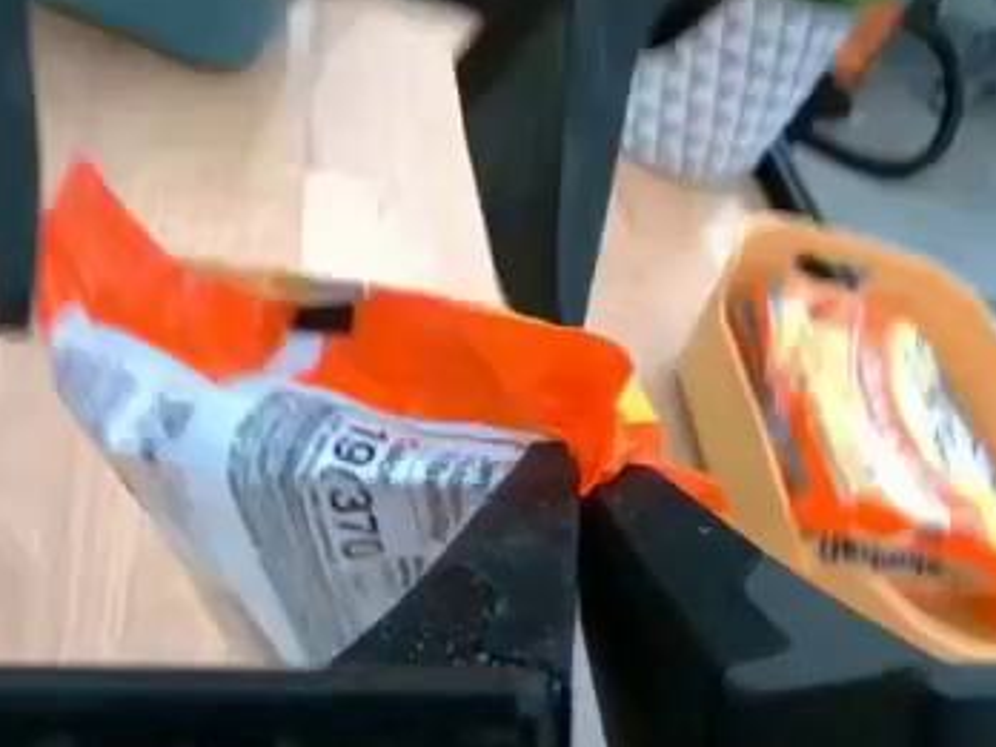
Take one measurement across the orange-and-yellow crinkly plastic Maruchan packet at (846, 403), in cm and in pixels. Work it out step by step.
Real span ≈ 14.4 cm
Edges: (778, 280), (959, 608)
Apparent span = √((959 − 778)² + (608 − 280)²) = 375 px
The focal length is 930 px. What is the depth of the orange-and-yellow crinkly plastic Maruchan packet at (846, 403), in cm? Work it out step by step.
Depth = focal length × real span / apparent span = 930 × 14.4 / 375 = 35.7 cm
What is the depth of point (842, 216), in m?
2.541
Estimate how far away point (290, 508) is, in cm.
11.5
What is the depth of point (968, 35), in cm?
345.8
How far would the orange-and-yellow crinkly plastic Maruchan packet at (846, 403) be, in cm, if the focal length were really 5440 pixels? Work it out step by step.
Depth = focal length × real span / apparent span = 5440 × 14.4 / 375 = 208.9 cm
